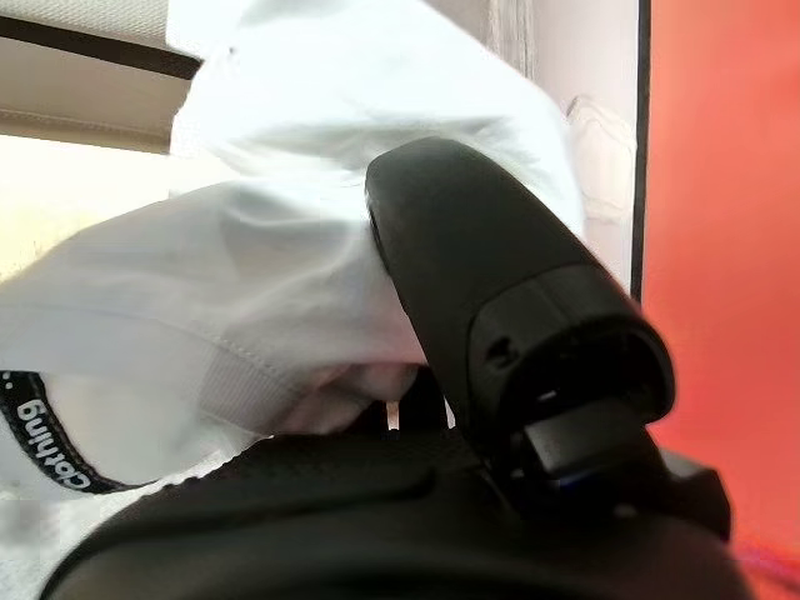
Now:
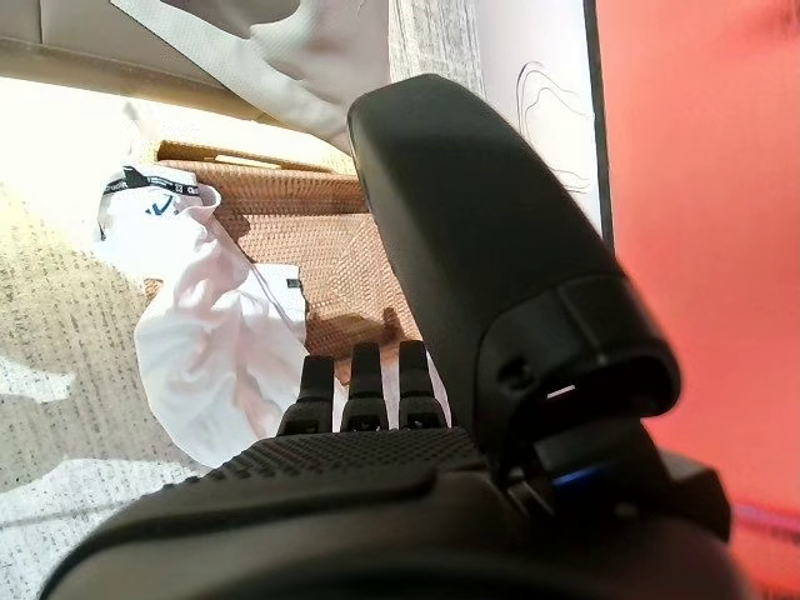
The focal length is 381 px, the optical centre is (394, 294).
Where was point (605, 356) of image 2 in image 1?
on the gripper
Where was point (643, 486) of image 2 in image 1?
on the gripper
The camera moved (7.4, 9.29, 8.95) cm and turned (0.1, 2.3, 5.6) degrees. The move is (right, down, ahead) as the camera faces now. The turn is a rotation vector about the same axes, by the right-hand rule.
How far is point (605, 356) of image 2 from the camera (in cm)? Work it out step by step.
Match in image 1: it moves with the camera, so can't triangulate
Depth ≈ 4.6 cm
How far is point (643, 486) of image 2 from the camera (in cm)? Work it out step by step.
Match in image 1: it moves with the camera, so can't triangulate
Depth ≈ 4.8 cm
